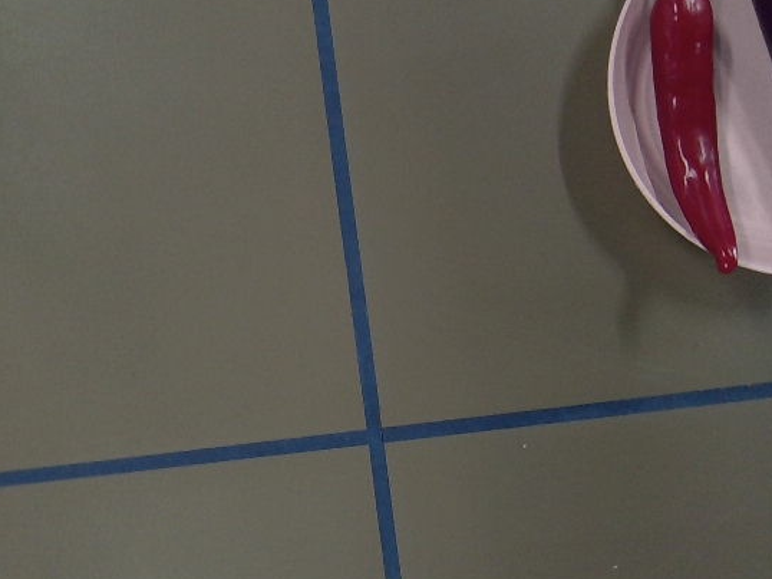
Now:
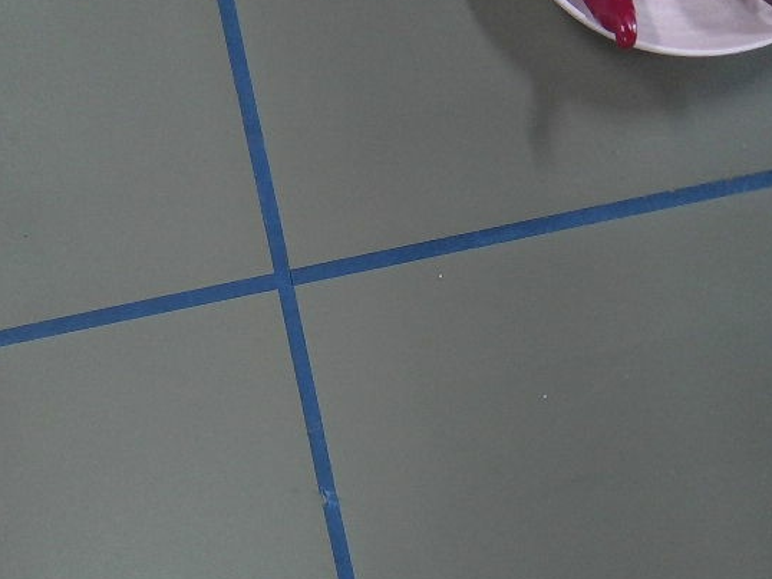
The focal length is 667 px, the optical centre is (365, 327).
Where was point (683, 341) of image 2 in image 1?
[749, 526]
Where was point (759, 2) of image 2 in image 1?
out of view
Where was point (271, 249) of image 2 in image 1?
[366, 407]
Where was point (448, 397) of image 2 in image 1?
[522, 560]
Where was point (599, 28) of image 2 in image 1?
[697, 243]
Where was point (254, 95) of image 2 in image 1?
[362, 263]
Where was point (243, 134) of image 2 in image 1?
[349, 298]
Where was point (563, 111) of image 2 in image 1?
[651, 302]
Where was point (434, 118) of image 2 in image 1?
[529, 299]
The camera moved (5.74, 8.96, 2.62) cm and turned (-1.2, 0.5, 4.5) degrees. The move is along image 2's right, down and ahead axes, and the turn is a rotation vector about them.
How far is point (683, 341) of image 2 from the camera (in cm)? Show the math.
Same point in image 1: (749, 526)
Lens distortion: small
Corrected for the turn = (749, 526) rotated by (1.2, -0.5, -4.5) degrees = (753, 480)
Parallax in y = 480 - 341 = 139 px
Pixels from centre = 480 - 327 = 153 px
Depth = (focal length · move down - pixels from centre · move ahead) / parallax = (667 · 8.96 - 153 · 2.62) / 139 = (5976.32 - 400.86) / 139 = 5575.46 / 139 = 40.1 cm
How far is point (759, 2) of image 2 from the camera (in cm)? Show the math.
Same point in image 1: out of view, so can't triangulate
Depth by eye ≈ 37.1 cm
